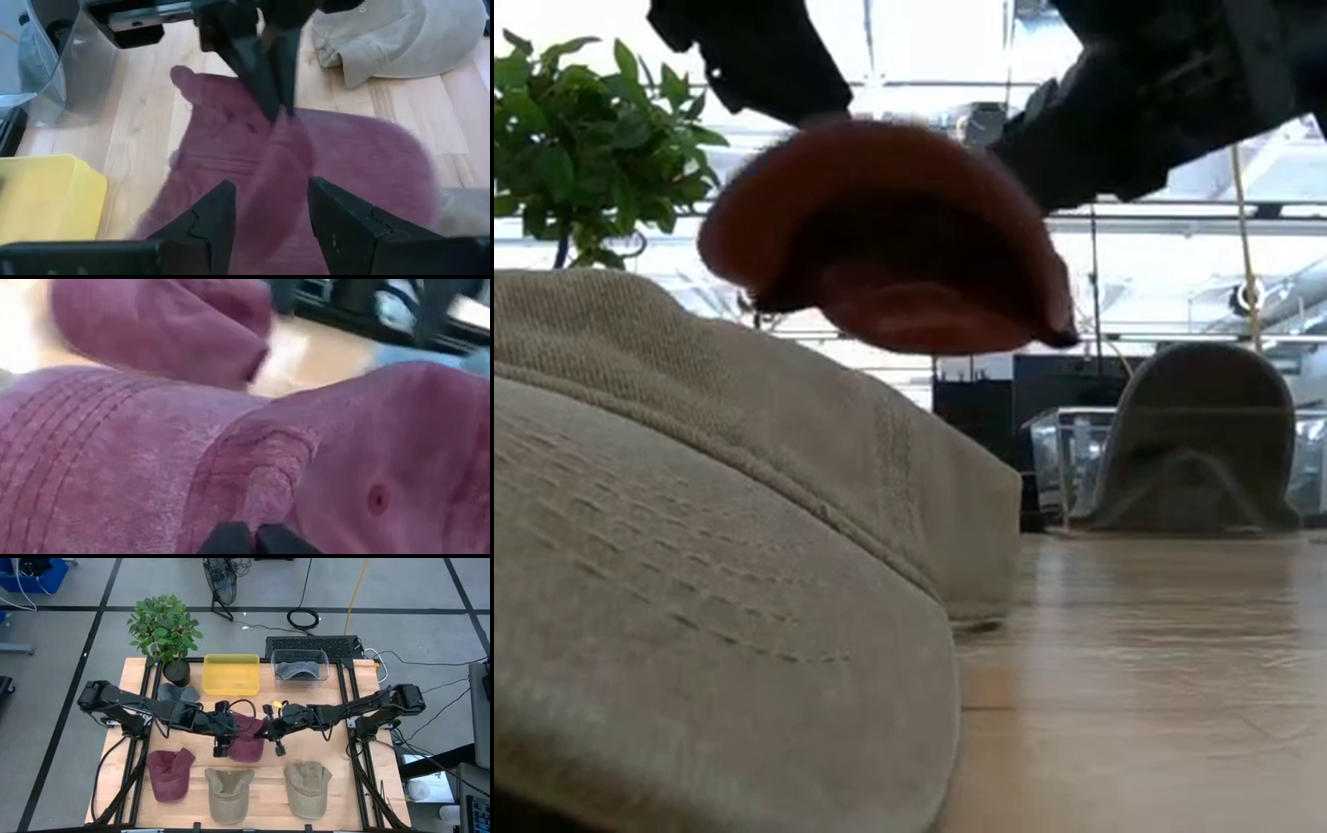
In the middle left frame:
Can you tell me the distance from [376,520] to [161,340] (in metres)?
0.300

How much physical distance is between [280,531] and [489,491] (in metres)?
0.080

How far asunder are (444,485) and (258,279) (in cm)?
37.2

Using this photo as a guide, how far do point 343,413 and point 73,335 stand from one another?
330 mm

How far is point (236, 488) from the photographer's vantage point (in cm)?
11.0

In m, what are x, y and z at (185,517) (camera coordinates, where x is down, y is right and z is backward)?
(0.024, -0.014, -0.110)

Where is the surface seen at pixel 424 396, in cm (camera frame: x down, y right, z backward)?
(-0.6, 5.0, -14.1)

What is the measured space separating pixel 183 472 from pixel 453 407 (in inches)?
3.15

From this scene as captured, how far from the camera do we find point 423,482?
0.140m

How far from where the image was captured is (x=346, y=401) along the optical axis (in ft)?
0.439

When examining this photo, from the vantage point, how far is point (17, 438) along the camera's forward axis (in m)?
0.122

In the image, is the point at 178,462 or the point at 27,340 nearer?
the point at 178,462

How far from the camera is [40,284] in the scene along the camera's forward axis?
473 millimetres

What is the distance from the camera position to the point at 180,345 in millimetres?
395

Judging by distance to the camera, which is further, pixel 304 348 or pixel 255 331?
pixel 304 348

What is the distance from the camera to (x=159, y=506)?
113 millimetres

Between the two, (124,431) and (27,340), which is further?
(27,340)

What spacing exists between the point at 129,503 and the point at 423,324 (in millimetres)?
83

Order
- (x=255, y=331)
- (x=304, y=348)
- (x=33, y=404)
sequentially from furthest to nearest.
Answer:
1. (x=304, y=348)
2. (x=255, y=331)
3. (x=33, y=404)

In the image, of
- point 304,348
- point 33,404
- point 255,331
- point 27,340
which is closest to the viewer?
point 33,404

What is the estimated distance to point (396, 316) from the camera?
1.745 feet

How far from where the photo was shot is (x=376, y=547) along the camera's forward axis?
0.425ft

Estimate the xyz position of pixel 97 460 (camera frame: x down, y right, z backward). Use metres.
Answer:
(0.011, -0.038, -0.120)
